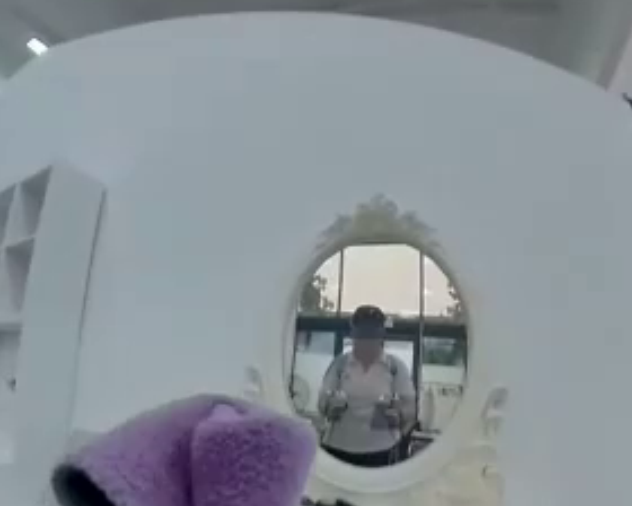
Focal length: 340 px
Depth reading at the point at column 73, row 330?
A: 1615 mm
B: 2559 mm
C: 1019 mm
C

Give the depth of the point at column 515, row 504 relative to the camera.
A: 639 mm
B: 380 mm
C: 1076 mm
A

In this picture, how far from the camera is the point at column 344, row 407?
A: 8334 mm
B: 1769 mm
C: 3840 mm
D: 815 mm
D

